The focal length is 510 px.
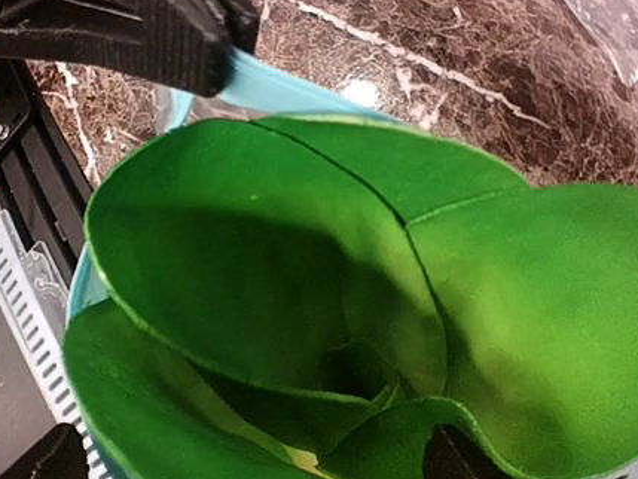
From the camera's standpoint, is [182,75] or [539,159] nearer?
[182,75]

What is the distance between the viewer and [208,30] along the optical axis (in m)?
0.070

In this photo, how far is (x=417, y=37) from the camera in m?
0.285

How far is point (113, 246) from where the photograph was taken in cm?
8.4

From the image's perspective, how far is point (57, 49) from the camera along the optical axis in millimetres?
91

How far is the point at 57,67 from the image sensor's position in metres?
0.365

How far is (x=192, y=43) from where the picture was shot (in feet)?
0.238

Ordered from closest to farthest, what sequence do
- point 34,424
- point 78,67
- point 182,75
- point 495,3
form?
point 182,75
point 495,3
point 34,424
point 78,67

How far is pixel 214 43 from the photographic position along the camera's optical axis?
0.234 feet

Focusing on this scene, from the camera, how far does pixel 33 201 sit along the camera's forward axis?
1.153 ft

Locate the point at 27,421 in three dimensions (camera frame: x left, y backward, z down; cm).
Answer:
(21.6, -32.7, 14.4)

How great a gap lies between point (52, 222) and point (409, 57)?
0.280m

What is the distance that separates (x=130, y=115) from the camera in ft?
1.100

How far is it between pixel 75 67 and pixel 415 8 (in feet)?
0.873

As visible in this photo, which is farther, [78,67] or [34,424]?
[78,67]

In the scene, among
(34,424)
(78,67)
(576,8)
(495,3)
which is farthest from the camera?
(78,67)

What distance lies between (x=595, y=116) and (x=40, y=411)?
1.361 feet

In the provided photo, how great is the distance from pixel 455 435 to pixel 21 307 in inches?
13.98

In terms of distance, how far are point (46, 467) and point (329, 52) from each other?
0.280m

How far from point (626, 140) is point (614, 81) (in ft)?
0.116

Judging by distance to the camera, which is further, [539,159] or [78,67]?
[78,67]

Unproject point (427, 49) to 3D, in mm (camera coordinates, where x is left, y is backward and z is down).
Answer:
(-66, -283, -110)

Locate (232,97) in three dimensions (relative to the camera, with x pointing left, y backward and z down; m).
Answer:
(0.014, -0.083, -0.024)
